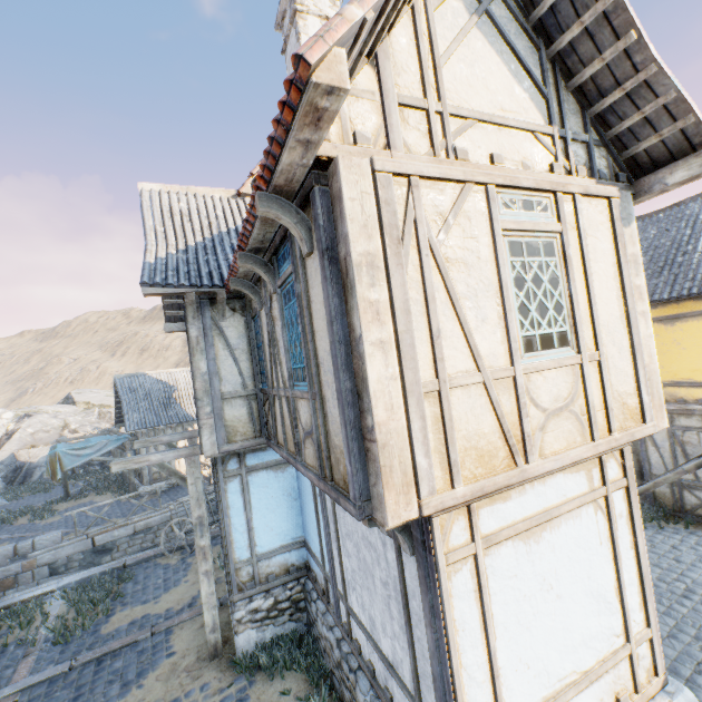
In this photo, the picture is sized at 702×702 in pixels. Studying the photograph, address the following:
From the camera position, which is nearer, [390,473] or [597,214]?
[390,473]

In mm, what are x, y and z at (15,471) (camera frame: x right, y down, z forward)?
(-23905, 8613, 25440)

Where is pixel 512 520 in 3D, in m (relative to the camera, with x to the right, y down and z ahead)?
(1.61, 1.70, 3.55)

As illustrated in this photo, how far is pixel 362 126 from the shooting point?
3140mm

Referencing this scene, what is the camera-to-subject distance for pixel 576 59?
13.6 ft

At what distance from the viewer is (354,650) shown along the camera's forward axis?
17.2 feet

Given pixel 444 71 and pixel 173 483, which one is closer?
pixel 444 71

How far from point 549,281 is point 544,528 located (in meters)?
2.61

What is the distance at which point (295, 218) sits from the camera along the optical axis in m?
3.32

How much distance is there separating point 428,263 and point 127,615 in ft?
35.8

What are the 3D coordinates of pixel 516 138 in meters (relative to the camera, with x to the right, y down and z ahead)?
(1.81, -2.33, 3.92)

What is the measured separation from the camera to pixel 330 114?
7.62 feet

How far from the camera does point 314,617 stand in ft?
21.7

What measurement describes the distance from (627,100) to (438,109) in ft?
8.33

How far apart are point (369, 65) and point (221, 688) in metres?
9.31

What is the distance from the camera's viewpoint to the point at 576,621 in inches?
149

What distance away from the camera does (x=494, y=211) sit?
11.5 feet

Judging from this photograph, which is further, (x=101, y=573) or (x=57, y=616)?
(x=101, y=573)

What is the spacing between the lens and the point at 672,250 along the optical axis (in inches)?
389

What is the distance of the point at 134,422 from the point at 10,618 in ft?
34.6

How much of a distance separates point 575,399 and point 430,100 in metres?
3.36

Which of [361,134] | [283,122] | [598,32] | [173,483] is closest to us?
[283,122]

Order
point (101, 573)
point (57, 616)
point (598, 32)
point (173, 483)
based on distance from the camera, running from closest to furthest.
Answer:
point (598, 32)
point (57, 616)
point (101, 573)
point (173, 483)
